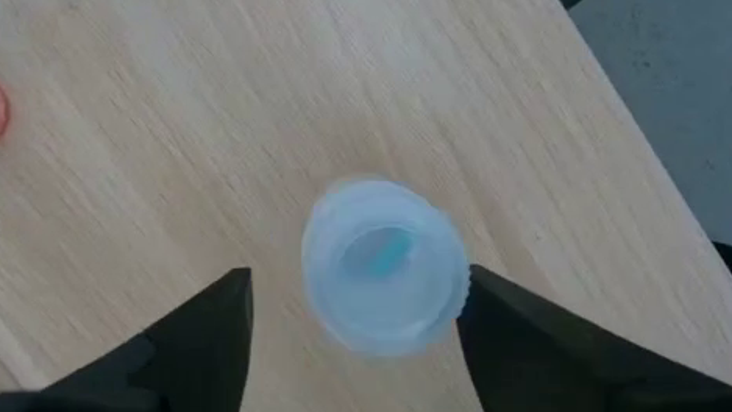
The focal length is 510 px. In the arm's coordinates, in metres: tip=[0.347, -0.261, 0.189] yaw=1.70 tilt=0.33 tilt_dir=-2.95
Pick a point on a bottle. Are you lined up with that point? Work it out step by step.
Bottle: pixel (383, 245)
Going straight down, the gripper lands at: (358, 289)
Error right in the picture ≈ 0.003 m
Error up in the picture ≈ 0.011 m
Picture right, in the arm's axes = (cos(yaw), sin(yaw)) = (cos(1.70), sin(1.70)) = (-0.129, 0.992)
Picture up, in the arm's axes = (-sin(yaw), cos(yaw)) = (-0.992, -0.129)
Move = error right × picture right + error up × picture up = 0.003 × (-0.129, 0.992) + 0.011 × (-0.992, -0.129) = (-0.011, 0.002) m
Target = tip + move = (0.347, -0.261) + (-0.011, 0.002) = (0.336, -0.259) m
Distance to move = √((-0.011)² + 0.002²) = 0.011 m
Lined up (within 0.02 m)? 0.011 < 0.02, so yes
